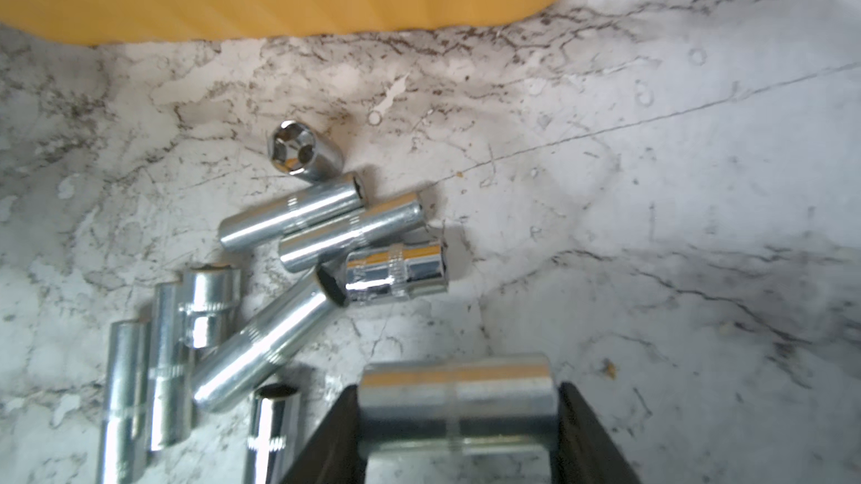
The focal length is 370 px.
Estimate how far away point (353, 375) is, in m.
0.122
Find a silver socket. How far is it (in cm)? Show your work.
Location: (324, 201)
Edges: (219, 240), (362, 187)
Span in the image = √((362 - 219)² + (240 - 187)²) = 153 px
Actual span ≈ 5.2 cm
Depth = focal length × actual span / span in the image = 370 × 5.2 / 153 = 12.6 cm
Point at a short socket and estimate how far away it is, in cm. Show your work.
Location: (210, 284)
Edges: (210, 266), (210, 347)
Span in the image = 347 - 266 = 81 px
Actual span ≈ 2.4 cm
Depth = focal length × actual span / span in the image = 370 × 2.4 / 81 = 11.0 cm
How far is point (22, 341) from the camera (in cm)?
13.2
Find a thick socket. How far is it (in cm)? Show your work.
Location: (291, 319)
Edges: (249, 323), (284, 364)
Span in the image = √((284 - 249)² + (364 - 323)²) = 54 px
Actual span ≈ 1.6 cm
Depth = focal length × actual span / span in the image = 370 × 1.6 / 54 = 11.0 cm
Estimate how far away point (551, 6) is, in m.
0.132
